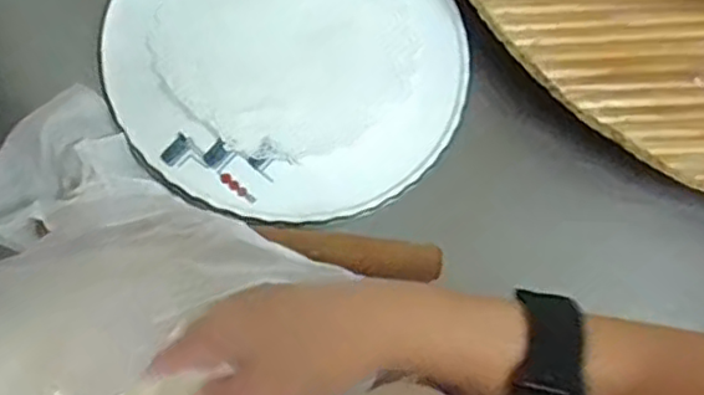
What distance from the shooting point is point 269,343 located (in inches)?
13.17

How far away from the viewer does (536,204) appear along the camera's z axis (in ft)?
1.967

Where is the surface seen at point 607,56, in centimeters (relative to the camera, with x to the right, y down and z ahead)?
(18.3, -10.3, 56.3)

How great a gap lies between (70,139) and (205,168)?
10.2 centimetres

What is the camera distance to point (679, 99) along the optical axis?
0.561 metres

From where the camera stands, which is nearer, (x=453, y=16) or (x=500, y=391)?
(x=500, y=391)

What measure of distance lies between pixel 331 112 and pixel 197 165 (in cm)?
10.7

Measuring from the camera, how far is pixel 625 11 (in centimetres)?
57.1

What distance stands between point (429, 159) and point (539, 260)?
0.425 feet

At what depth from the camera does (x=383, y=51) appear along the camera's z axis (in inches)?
22.34

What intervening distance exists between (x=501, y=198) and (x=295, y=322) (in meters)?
0.313

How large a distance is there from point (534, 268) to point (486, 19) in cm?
19.9

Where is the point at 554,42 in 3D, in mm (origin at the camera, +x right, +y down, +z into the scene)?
(144, -113, 558)

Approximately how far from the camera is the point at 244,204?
1.712ft

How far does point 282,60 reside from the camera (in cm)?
56.6

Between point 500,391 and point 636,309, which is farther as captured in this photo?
point 636,309

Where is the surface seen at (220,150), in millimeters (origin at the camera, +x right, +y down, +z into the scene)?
(-96, -34, 531)

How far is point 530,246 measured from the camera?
1.991 feet

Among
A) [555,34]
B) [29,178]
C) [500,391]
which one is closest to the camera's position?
[500,391]

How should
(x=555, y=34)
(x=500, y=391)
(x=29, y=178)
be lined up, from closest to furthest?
1. (x=500, y=391)
2. (x=29, y=178)
3. (x=555, y=34)

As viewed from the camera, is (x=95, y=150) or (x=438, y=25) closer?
(x=95, y=150)

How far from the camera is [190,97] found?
21.36 inches

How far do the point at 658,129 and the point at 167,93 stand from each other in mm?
352
